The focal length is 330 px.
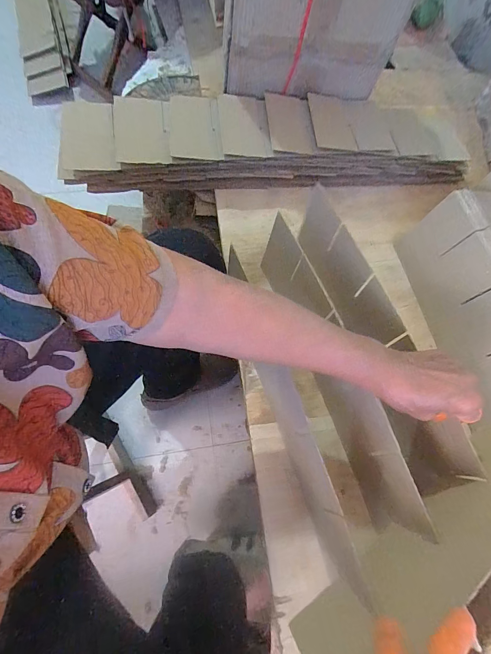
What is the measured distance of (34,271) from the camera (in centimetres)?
17.9

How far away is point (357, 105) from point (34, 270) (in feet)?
2.194

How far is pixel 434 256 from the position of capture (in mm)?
524

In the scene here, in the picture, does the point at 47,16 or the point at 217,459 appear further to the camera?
the point at 47,16

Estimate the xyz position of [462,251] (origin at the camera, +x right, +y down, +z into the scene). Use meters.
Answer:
(0.320, -0.112, 0.482)

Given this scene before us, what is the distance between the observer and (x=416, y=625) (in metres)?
0.246

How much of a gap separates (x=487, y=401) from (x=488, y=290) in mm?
154

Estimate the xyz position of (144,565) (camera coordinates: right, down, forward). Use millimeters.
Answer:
(-200, 475, 648)

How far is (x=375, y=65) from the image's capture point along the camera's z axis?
55.9 cm

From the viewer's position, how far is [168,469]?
0.731 metres

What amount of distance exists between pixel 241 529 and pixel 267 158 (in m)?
0.725

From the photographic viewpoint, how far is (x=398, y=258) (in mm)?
594

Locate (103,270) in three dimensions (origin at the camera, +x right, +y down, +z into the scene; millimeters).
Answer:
(-91, -36, 208)

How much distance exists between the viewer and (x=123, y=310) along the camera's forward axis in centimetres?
22.8

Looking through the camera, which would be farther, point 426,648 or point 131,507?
point 131,507

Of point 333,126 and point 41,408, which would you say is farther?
point 333,126

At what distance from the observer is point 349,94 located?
594 mm

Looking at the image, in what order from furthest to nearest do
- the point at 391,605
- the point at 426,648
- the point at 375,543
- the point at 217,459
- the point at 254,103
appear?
the point at 217,459 > the point at 254,103 > the point at 375,543 > the point at 391,605 > the point at 426,648

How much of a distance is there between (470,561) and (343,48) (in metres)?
0.710

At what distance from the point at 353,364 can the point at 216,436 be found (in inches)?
20.94

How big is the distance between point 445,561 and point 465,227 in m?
0.421

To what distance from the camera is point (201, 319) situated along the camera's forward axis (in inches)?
10.82

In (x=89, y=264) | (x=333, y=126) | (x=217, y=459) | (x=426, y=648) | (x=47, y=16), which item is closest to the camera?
(x=89, y=264)
